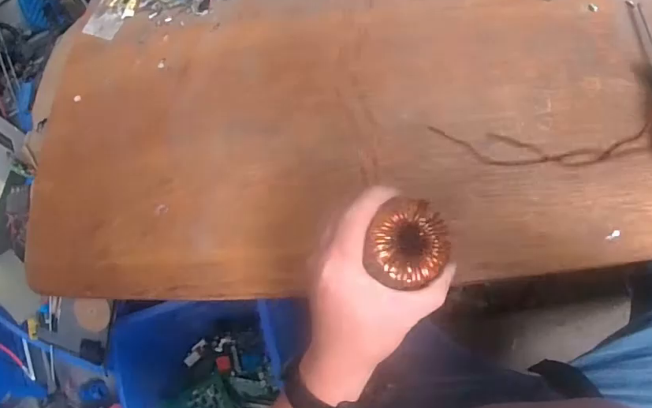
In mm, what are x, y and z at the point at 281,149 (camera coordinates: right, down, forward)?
(-44, -51, 473)

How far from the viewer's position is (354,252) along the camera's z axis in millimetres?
306

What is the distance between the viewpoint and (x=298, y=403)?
13.14 inches

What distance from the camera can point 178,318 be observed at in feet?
2.988

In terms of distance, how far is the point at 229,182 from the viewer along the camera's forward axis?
48.4cm

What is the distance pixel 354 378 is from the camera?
323mm

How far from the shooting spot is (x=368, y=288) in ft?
0.989

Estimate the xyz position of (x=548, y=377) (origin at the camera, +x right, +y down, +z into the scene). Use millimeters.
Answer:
(246, 211, 504)

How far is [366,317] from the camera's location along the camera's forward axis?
0.307 meters

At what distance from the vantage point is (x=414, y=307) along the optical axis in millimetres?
317

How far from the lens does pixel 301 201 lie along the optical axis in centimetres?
45.4
